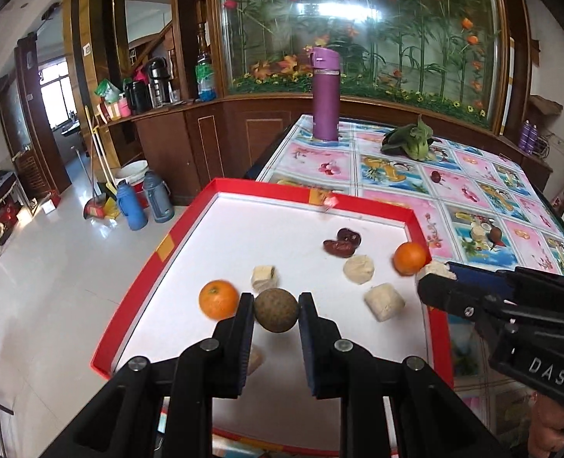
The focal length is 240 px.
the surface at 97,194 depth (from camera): 1.698m.
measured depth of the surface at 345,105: 1.154m.
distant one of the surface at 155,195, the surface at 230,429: The surface at 155,195.
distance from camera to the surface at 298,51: 1.055m.
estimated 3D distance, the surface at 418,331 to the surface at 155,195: 1.582m.
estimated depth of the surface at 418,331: 0.171m.
